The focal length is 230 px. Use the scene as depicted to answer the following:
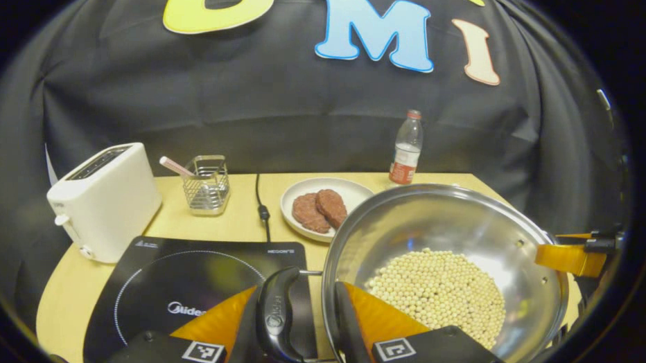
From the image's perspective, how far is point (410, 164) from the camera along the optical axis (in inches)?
19.86

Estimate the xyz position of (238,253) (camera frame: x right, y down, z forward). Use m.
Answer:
(-0.111, 0.109, 0.264)

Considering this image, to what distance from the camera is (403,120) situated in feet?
1.939

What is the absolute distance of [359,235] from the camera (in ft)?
0.627

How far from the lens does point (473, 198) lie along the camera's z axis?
235mm

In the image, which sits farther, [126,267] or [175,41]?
[175,41]

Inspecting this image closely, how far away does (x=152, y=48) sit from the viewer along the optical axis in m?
0.327

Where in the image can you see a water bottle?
[406,149]

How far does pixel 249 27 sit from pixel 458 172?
861 mm

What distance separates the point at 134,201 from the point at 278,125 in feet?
1.291

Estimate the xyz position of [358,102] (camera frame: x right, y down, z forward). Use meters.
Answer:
(0.098, -0.233, 0.543)

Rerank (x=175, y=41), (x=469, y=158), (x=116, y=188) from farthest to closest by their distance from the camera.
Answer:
(x=469, y=158)
(x=175, y=41)
(x=116, y=188)

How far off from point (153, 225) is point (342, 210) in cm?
40.1

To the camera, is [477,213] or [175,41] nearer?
[477,213]

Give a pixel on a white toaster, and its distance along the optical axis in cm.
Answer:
(104, 198), 21.4 cm

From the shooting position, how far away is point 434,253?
0.226 metres

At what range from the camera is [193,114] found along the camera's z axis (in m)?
0.462

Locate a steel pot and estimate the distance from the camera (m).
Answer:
(441, 226), 0.238 m

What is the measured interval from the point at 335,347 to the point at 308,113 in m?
0.541

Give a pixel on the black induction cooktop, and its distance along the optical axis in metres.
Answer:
[177,285], 0.192 metres

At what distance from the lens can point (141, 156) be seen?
334 millimetres

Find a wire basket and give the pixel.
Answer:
[206,184]
